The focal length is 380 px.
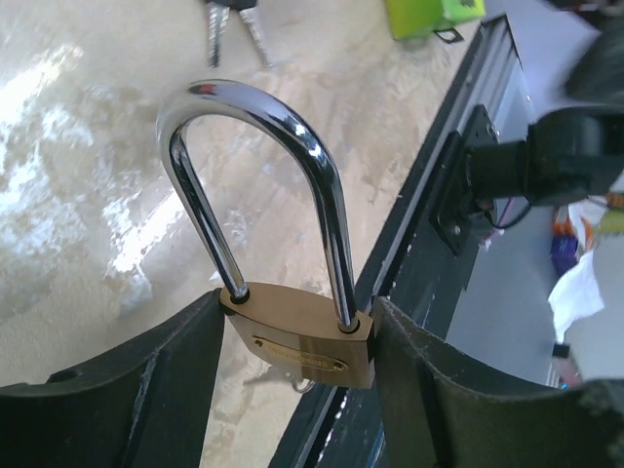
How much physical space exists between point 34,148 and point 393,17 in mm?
317

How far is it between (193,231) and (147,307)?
4.7 cm

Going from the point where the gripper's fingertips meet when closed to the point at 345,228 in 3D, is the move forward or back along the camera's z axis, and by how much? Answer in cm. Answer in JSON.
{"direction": "back", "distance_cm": 5.6}

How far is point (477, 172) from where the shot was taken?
0.423 metres

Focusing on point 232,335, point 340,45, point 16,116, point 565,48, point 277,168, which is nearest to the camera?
point 16,116

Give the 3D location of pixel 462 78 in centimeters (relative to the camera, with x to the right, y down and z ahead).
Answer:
(18.0, -19.8, 47.1)

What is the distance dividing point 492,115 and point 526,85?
16.8cm

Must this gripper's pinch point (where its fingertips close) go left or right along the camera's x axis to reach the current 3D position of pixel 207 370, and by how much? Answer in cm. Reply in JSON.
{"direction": "left", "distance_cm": 2.5}

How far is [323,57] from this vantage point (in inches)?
11.41

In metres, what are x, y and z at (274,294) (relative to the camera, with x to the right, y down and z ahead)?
(-0.016, 0.021, 0.137)

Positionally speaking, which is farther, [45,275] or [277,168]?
[277,168]

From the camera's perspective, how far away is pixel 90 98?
0.175 meters

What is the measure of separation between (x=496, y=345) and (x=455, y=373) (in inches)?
19.86

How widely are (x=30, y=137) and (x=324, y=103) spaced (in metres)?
0.192

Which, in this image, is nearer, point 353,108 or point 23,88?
point 23,88

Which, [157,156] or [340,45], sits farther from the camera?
[340,45]

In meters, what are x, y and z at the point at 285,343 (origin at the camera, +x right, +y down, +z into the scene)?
(-0.012, 0.037, 0.132)

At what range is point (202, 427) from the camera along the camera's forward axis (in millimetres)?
111

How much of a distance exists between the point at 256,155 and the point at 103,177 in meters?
0.093

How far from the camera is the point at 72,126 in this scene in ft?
0.557

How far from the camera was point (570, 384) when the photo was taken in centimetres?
76.0

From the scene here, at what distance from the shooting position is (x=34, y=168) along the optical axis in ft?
0.524

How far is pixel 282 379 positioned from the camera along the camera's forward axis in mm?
256

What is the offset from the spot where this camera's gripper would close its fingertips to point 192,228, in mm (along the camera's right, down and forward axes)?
(-62, -29, 63)

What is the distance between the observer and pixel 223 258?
119mm

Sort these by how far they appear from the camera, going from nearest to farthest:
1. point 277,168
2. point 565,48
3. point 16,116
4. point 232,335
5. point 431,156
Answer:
point 16,116, point 232,335, point 277,168, point 431,156, point 565,48

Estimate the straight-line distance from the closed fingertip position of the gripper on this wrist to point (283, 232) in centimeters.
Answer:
11.5
